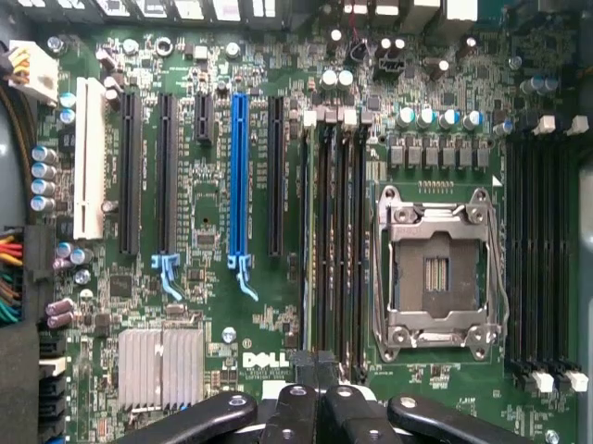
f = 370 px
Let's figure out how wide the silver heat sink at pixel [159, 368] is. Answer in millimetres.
45 millimetres.
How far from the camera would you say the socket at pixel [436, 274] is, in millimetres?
218 millimetres.
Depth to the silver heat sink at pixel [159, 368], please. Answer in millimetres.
203 millimetres.
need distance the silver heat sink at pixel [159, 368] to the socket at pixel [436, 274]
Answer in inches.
6.7 inches.
